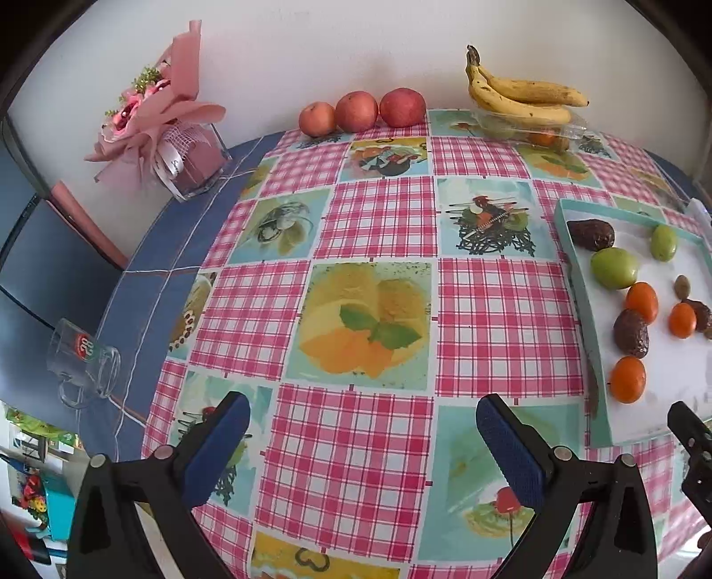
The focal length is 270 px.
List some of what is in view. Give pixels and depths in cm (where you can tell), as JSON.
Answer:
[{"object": "clear container", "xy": [530, 129]}, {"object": "checked tablecloth", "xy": [378, 218], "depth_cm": 28.0}]

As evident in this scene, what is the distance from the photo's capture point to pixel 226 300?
278 millimetres

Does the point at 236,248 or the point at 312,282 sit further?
the point at 236,248

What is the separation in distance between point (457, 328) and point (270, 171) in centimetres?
38.0

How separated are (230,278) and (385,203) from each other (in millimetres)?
198

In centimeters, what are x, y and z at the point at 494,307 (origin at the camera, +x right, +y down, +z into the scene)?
(10.9, -0.5, 20.5)

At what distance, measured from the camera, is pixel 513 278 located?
0.698 ft

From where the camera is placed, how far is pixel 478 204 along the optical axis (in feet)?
0.856

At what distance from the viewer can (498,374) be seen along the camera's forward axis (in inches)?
7.10

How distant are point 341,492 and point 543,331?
0.198 m

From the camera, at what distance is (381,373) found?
0.203 meters

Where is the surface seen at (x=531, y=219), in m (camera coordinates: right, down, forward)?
(0.181, -0.100, 0.237)

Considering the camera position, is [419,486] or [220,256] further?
[220,256]

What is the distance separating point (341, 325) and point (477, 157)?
0.923 ft

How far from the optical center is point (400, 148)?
0.335 metres

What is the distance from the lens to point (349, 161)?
0.343 m

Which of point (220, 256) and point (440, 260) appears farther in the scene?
point (220, 256)

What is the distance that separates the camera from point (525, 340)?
0.186 meters
